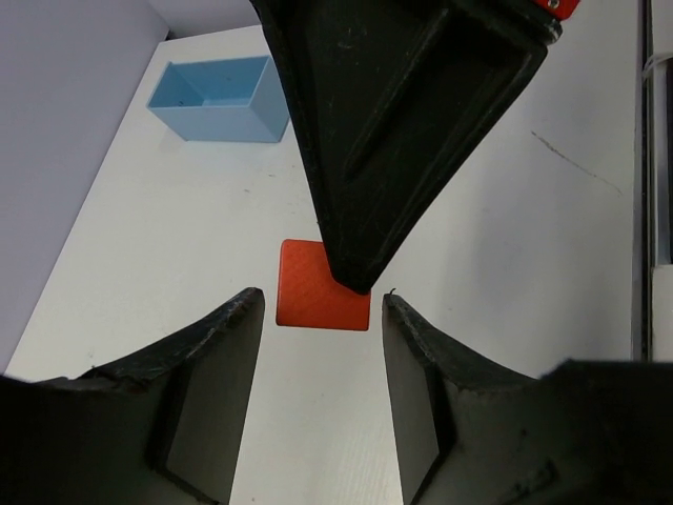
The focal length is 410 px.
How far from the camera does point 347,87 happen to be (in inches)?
4.22

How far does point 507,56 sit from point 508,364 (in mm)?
292

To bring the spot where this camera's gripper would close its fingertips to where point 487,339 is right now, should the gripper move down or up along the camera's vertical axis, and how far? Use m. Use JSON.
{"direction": "down", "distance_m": 0.053}

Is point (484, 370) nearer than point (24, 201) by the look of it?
Yes

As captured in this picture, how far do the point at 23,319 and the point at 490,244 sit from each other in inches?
23.79

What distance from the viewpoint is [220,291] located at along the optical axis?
0.465m

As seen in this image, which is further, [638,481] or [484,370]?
[484,370]

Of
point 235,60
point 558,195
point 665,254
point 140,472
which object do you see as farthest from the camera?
point 235,60

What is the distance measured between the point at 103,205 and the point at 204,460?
607 mm

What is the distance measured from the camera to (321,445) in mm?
363

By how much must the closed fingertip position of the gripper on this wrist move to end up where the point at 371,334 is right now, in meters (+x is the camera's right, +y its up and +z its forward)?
(0.039, -0.056, 0.236)

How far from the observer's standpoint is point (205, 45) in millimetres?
659

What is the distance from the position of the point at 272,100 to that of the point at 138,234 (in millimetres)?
253

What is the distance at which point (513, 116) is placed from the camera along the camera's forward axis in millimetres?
418

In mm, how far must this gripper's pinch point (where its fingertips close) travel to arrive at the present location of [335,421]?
253

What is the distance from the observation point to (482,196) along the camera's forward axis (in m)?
0.397

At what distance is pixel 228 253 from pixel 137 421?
43.3cm

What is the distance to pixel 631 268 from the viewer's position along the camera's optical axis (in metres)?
0.330

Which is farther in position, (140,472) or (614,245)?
(614,245)

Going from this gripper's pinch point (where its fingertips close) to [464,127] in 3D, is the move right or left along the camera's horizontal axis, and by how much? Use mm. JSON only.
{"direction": "right", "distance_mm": 39}

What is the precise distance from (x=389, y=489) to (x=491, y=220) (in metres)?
0.250

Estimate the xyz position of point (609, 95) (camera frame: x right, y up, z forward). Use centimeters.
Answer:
(26.0, 15.4, 38.9)

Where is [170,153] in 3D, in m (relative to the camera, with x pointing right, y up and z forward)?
(-0.237, 0.148, 0.588)

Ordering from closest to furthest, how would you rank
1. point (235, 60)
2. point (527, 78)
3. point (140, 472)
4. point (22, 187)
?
point (140, 472)
point (527, 78)
point (235, 60)
point (22, 187)

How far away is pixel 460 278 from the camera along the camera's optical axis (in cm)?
37.5

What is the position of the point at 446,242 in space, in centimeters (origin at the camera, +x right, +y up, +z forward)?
(10.4, 1.3, 39.2)

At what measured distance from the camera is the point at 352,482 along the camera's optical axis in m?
0.343
